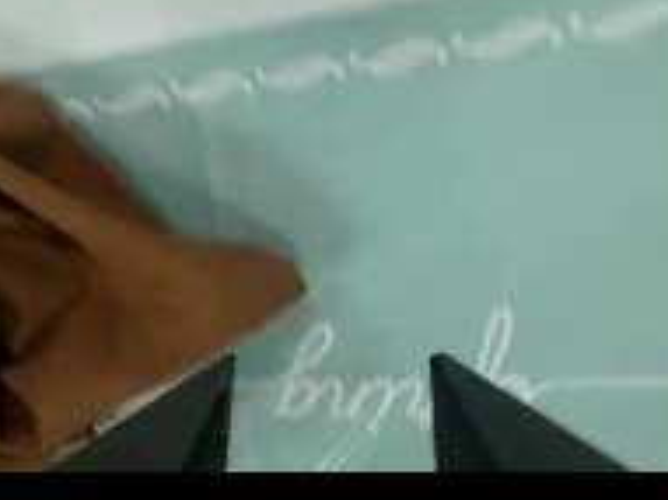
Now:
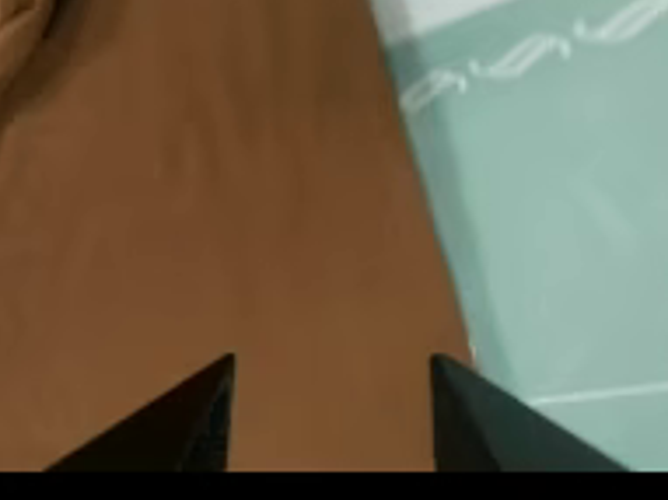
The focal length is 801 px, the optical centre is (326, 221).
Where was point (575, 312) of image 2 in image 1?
[633, 305]
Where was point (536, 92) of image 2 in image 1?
[643, 68]
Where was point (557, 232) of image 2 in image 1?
[633, 220]
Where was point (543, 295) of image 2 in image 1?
[603, 283]
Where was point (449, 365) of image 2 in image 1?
on the gripper
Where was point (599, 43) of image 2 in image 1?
out of view
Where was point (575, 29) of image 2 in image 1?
out of view
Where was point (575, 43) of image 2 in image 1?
out of view
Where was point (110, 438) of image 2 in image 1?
on the gripper
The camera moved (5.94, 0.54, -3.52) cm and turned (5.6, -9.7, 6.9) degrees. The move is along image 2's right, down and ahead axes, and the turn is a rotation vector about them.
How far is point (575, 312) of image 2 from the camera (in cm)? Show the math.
Match in image 1: (633, 305)
Lens distortion: small
Without the rotation = (633, 305) rotated by (-5.6, 9.7, -6.9) degrees = (821, 346)
Shift in x = 821 - 575 = 246 px
Pixels from centre = 821 - 326 = 495 px
Depth = (focal length * move right - pixels from centre * move ahead) / shift = (801 * 5.94 - 495 * (-3.52)) / 246 = (4757.94 - (-1742.4)) / 246 = 6500.34 / 246 = 26.4 cm
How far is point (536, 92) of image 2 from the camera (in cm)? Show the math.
Match in image 1: (643, 68)
Lens distortion: small
Without the rotation = (643, 68) rotated by (-5.6, 9.7, -6.9) degrees = (787, 91)
Shift in x = 787 - 536 = 251 px
Pixels from centre = 787 - 326 = 461 px
Depth = (focal length * move right - pixels from centre * move ahead) / shift = (801 * 5.94 - 461 * (-3.52)) / 251 = (4757.94 - (-1622.72)) / 251 = 6380.66 / 251 = 25.4 cm
